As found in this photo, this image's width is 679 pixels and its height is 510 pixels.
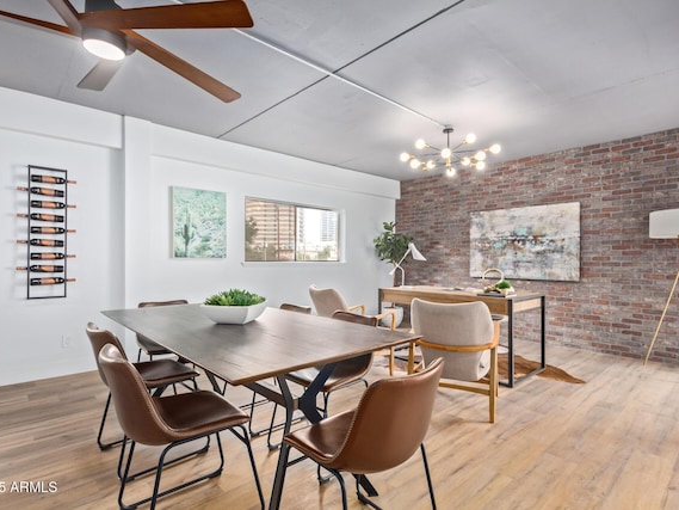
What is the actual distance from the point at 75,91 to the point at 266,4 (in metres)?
2.30

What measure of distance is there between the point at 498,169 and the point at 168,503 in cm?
545

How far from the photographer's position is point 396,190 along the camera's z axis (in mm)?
6889

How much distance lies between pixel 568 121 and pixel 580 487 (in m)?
3.43

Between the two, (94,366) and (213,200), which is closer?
(94,366)

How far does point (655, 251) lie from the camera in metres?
4.16

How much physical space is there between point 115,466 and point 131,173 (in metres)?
2.89

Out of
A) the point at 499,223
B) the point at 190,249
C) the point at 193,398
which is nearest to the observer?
the point at 193,398

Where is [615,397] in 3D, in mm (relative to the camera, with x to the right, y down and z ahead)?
(2323, 1196, 3118)

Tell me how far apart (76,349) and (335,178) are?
12.9 ft

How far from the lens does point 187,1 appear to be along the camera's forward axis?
85.3 inches

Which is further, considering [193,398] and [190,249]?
[190,249]

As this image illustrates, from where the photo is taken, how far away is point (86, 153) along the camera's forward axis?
3.94m

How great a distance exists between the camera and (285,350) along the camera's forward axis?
1.59 metres

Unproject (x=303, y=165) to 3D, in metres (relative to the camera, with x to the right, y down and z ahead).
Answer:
(-0.51, -1.30, 5.55)

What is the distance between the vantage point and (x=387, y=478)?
2017 millimetres

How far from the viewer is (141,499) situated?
186 centimetres

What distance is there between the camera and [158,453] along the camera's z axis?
2.32 meters

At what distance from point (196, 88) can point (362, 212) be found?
3.67m

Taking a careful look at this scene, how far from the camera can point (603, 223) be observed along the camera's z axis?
454cm

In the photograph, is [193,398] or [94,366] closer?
[193,398]

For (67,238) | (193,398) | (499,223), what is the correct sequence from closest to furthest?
(193,398) < (67,238) < (499,223)

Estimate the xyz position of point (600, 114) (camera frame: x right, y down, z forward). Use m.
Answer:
(2.57, -1.39, 3.65)
